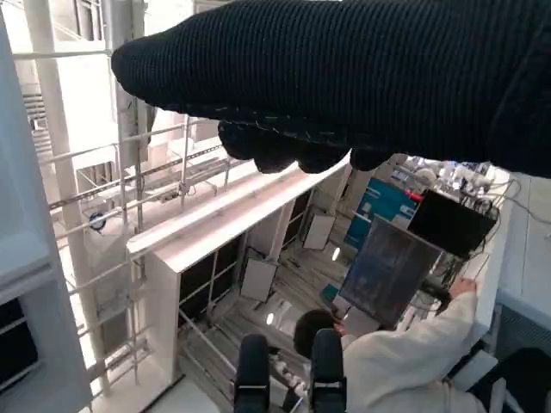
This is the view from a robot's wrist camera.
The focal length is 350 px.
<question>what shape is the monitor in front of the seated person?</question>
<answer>it's a flat rectangle.</answer>
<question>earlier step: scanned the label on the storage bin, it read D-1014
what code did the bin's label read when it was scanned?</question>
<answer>the bin's label read D-1014.</answer>
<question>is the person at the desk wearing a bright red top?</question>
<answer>no, it's a pale one.</answer>
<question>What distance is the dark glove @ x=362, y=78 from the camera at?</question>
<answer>6.2 centimetres</answer>
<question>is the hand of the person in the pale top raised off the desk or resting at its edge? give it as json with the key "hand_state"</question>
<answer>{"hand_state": "resting at the edge"}</answer>
